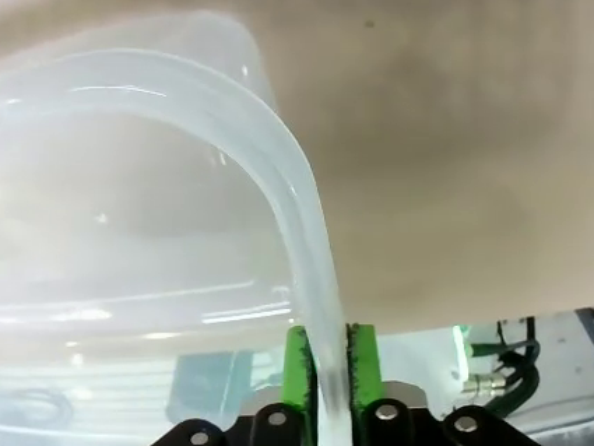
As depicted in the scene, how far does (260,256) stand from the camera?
0.23 metres

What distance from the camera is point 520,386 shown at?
448mm

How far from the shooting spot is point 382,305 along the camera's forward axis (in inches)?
10.18

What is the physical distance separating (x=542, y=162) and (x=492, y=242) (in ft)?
0.16

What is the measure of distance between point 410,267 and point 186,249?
106mm

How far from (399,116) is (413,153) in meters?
0.02

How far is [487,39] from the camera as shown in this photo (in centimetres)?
16.2

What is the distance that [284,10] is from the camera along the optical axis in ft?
0.52

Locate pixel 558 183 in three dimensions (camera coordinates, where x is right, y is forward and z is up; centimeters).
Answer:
(11.4, 20.2, 1.8)

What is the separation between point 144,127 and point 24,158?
6.4 cm

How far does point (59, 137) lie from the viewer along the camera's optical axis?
19.1 cm

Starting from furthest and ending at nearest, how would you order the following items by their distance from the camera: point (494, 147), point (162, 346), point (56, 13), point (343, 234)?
point (162, 346) > point (343, 234) > point (494, 147) > point (56, 13)

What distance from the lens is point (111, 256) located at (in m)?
0.23

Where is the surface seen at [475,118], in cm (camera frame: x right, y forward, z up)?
(6.8, 18.4, 4.1)

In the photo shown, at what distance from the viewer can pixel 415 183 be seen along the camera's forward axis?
0.21m

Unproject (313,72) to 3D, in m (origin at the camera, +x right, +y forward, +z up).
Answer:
(0.006, 0.175, 0.053)

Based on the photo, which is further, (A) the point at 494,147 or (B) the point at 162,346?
(B) the point at 162,346

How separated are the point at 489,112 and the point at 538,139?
2.6 cm

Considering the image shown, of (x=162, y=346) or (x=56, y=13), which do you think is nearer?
(x=56, y=13)

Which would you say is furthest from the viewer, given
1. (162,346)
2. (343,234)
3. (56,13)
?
(162,346)

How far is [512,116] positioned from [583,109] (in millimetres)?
31

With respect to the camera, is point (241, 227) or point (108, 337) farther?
point (108, 337)

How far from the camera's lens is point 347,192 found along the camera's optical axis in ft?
0.69
